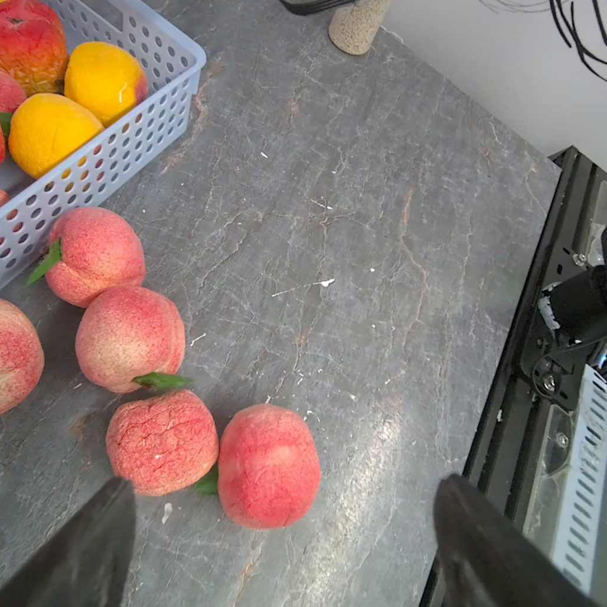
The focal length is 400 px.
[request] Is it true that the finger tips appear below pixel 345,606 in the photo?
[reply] no
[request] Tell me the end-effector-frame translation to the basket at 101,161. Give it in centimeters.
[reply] left by 14.4 cm, up by 1.7 cm and forward by 25.2 cm
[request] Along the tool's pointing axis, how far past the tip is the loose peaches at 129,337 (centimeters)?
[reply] 14.0 cm
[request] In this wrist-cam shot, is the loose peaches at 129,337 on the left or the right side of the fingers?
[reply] left
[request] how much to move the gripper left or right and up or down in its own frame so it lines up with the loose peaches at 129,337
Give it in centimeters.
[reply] left by 9.6 cm and down by 6.0 cm
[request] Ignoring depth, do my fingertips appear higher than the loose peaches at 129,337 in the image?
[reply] no
